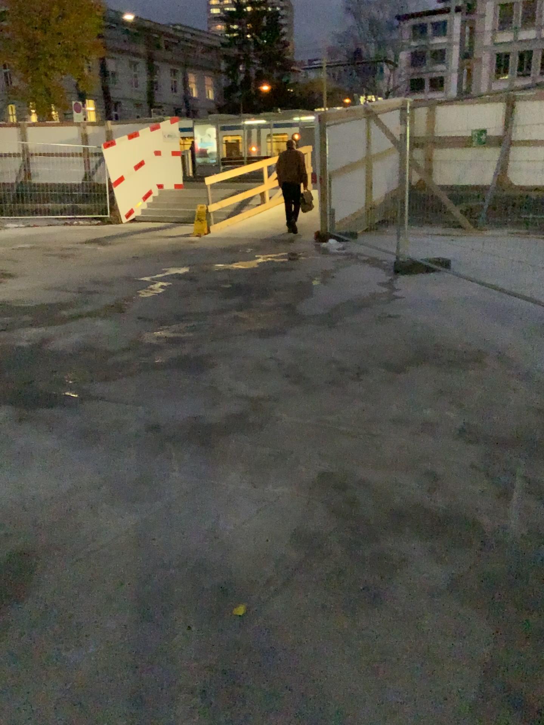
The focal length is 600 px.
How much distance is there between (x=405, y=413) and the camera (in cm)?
356

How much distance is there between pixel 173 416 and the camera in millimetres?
3629

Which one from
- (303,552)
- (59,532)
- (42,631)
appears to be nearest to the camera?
(42,631)

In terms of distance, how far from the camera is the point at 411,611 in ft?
6.71

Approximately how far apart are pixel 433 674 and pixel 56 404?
2.86 meters

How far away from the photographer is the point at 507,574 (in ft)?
7.19

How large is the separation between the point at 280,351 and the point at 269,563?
8.35ft

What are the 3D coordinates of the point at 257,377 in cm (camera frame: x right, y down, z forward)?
(-9, 16, 422)

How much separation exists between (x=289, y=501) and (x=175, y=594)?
0.72 m

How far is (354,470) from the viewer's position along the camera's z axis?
296cm

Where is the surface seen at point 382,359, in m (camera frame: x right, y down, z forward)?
(0.83, 0.04, 4.45)

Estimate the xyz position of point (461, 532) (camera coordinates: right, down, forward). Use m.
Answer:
(0.78, 0.72, 2.44)

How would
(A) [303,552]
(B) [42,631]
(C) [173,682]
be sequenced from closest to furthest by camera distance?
(C) [173,682]
(B) [42,631]
(A) [303,552]

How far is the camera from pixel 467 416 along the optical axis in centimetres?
348

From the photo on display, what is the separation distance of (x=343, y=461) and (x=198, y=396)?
1235 mm

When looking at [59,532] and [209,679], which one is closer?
[209,679]

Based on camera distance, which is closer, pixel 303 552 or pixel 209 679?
pixel 209 679

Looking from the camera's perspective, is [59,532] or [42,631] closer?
[42,631]

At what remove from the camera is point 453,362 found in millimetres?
4332

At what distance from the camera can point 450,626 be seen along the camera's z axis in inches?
78.0

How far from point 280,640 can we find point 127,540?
83cm

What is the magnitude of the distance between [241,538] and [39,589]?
2.57 feet

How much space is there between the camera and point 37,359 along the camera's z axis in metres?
4.78
